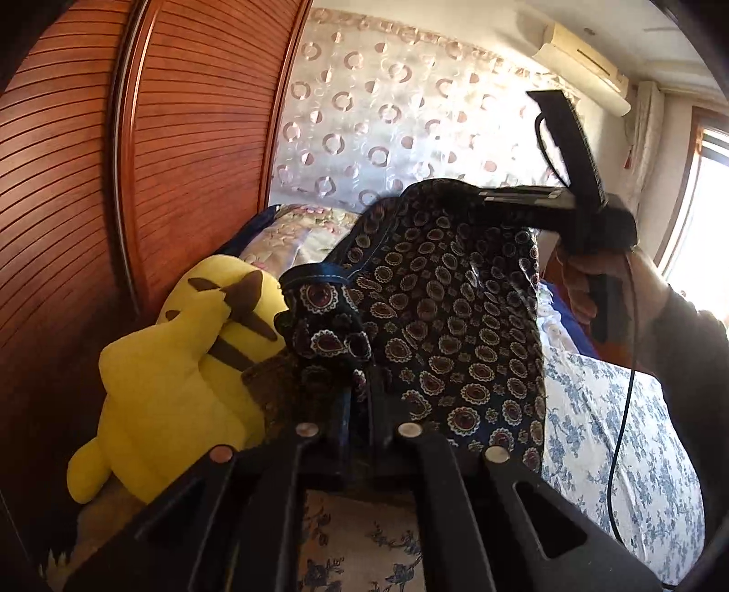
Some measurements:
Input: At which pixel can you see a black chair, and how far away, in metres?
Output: No black chair in view, so I can't say.
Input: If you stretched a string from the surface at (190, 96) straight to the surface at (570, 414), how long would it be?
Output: 0.851 m
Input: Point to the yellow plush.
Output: (182, 364)
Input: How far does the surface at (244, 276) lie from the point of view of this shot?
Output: 0.342 m
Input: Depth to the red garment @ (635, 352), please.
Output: I'd need a view that shows the red garment, and this one doesn't.
